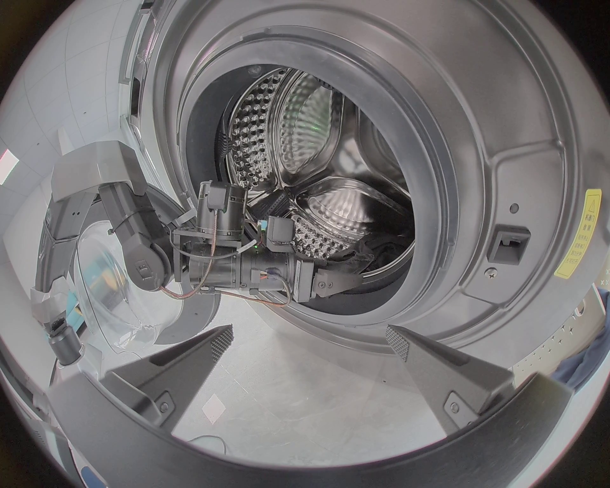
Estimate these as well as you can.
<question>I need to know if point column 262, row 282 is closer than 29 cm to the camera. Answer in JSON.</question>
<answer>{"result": true}</answer>
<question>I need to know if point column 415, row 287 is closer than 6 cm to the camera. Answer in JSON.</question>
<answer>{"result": false}</answer>
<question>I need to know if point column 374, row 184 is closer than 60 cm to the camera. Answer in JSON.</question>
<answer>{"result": true}</answer>
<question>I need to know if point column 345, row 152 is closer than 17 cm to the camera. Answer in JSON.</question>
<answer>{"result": false}</answer>
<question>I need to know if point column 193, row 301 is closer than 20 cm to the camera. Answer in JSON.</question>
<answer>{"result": false}</answer>
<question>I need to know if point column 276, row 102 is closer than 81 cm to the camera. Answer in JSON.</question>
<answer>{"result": true}</answer>
